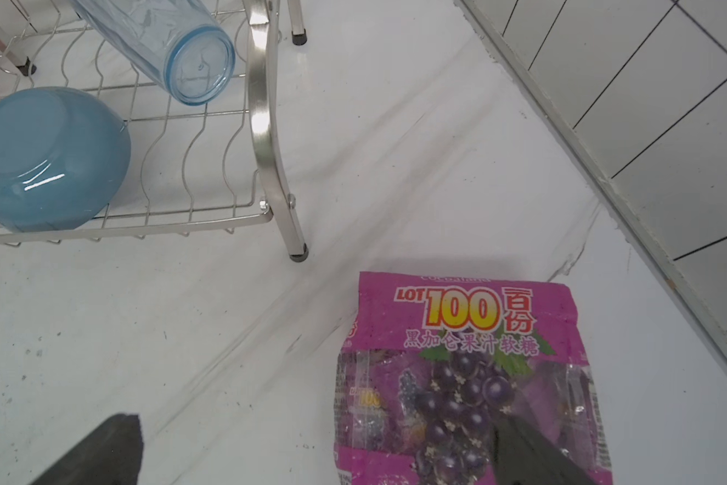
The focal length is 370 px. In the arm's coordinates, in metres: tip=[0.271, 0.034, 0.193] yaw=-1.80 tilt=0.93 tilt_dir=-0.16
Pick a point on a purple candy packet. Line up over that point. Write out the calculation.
Purple candy packet: pixel (458, 379)
Spot straight below the gripper: (344, 426)
Gap right in the image ≈ 0.065 m
Gap up in the image ≈ 0.022 m
Image right, in the arm's axes = (cos(yaw), sin(yaw)) = (cos(-1.80), sin(-1.80)) = (-0.227, -0.974)
Image up, in the arm's axes = (-sin(yaw), cos(yaw)) = (0.974, -0.227)
Move = gap right × image right + gap up × image up = 0.065 × (-0.227, -0.974) + 0.022 × (0.974, -0.227) = (0.007, -0.068) m
Goal = tip + move = (0.271, 0.034) + (0.007, -0.068) = (0.278, -0.034) m
Length of the move = √(0.007² + (-0.068)²) = 0.068 m
Lined up already (within 0.02 m)? 0.068 ≥ 0.02, so no
